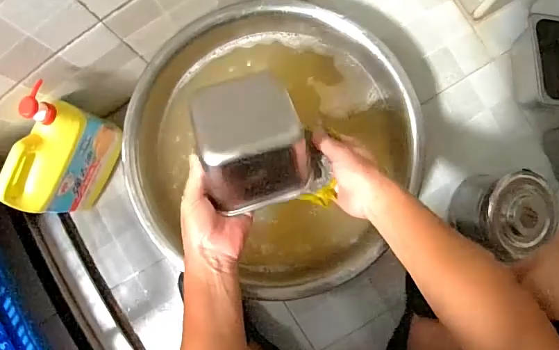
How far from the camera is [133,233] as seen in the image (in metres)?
0.772

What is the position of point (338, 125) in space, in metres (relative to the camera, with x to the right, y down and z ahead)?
(0.093, -0.079, 0.672)

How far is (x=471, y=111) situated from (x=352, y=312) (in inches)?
17.24

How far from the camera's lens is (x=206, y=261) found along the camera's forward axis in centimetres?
48.6

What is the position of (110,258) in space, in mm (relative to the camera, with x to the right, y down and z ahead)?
(-325, 160, 767)

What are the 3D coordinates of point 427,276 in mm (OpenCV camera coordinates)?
(152, 105, 413)

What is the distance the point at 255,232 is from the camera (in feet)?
2.308

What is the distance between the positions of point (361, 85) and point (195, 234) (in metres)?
0.368

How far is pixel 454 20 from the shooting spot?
757 millimetres

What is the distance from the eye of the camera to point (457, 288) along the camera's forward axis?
14.43 inches

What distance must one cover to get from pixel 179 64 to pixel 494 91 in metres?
0.595

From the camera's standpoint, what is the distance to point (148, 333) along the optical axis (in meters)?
0.771

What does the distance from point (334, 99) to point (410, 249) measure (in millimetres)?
324

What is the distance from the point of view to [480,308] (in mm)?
337

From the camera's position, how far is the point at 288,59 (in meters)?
0.693

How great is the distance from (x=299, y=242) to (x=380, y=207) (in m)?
0.250

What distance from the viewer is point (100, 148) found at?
0.681 metres
